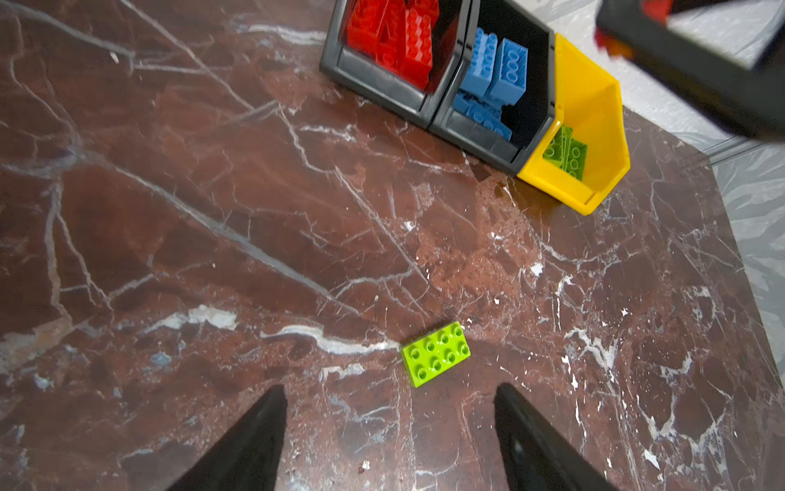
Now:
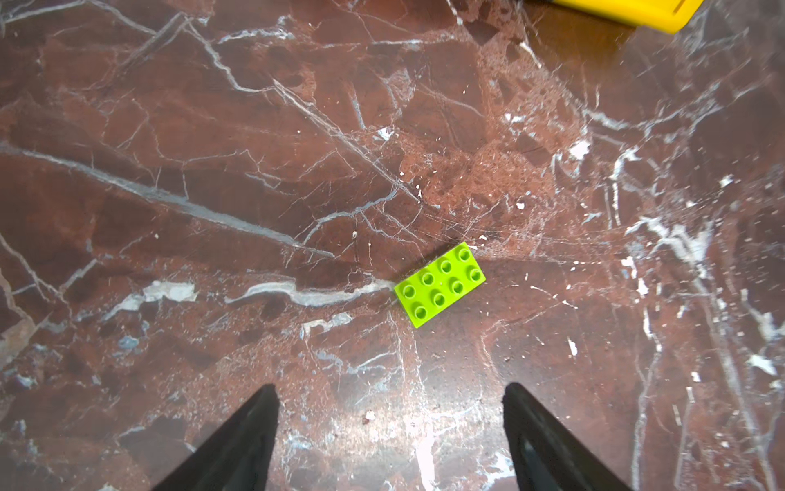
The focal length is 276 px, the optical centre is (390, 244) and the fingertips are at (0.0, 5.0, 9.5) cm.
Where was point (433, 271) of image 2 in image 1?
[434, 340]
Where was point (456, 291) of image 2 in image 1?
[450, 361]
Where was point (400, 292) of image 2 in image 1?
[407, 353]
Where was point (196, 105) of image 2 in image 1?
[272, 169]
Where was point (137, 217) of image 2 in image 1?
[201, 246]
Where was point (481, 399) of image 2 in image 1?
[457, 461]
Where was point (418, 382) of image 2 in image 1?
[410, 438]
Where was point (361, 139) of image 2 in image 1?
[391, 225]
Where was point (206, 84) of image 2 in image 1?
[283, 156]
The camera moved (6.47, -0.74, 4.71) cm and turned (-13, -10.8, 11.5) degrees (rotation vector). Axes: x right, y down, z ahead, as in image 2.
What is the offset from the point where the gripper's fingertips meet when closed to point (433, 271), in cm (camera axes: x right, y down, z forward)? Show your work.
Match in image 1: (434, 340)
Lens distortion: small
Corrected for the turn = (434, 340) rotated by (13, 10.8, -11.5) degrees = (499, 262)
Shift in x = 499 - 433 = 66 px
Pixels from centre = 499 - 390 = 109 px
Depth = (focal length × move right - pixels from centre × move ahead) / shift = (276 × 6.47 - 109 × 4.71) / 66 = (1785.72 - 513.39) / 66 = 1272.33 / 66 = 19.3 cm
Right of the camera = (x - centre x) × depth / focal length = (433 - 390) × 19.3 / 276 = 3.0 cm
Down from the camera = (y - centre y) × depth / focal length = (271 - 244) × 19.3 / 276 = 1.9 cm
From the fingertips = (right, down, depth) - fingertips = (3.0, 1.9, 19.3) - (0.0, 5.0, 9.5) = (3.0, -3.1, 9.8) cm
Would the fingertips close on that exact spot? no
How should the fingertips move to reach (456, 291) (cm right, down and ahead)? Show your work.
Match in image 1: (450, 361)
Lens distortion: small
Corrected for the turn = (450, 361) rotated by (13, 10.8, -11.5) degrees = (518, 279)
Shift in x = 518 - 456 = 62 px
Pixels from centre = 518 - 390 = 128 px
Depth = (focal length × move right - pixels from centre × move ahead) / shift = (276 × 6.47 - 128 × 4.71) / 62 = (1785.72 - 602.88) / 62 = 1182.84 / 62 = 19.1 cm
Right of the camera ≈ 4.6 cm
Down from the camera ≈ 3.1 cm
From the fingertips = (right, down, depth) - fingertips = (4.6, 3.1, 19.1) - (0.0, 5.0, 9.5) = (4.6, -1.9, 9.6) cm
Would the fingertips close on that exact spot? no
